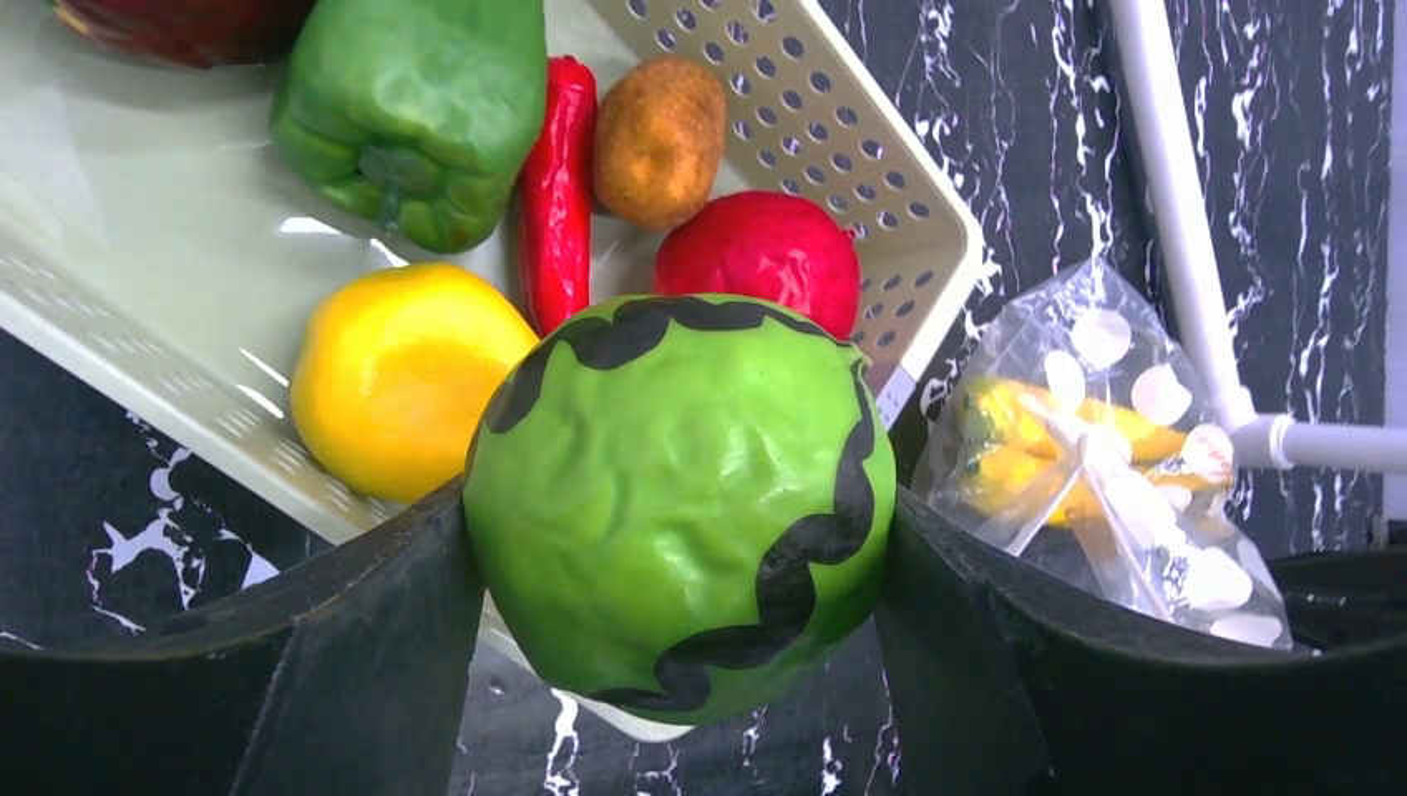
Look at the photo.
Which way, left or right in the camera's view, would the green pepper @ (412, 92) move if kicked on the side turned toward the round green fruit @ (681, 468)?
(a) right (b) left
b

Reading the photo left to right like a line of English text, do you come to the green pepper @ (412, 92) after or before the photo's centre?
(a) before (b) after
a

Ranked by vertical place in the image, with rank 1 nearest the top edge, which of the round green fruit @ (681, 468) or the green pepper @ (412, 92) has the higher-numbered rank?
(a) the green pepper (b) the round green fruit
b

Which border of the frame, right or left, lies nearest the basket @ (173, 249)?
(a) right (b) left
b

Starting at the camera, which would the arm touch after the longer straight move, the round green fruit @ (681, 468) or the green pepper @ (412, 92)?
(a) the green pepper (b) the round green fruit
a

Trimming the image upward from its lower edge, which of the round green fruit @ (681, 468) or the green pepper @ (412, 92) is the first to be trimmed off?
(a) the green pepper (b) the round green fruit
b

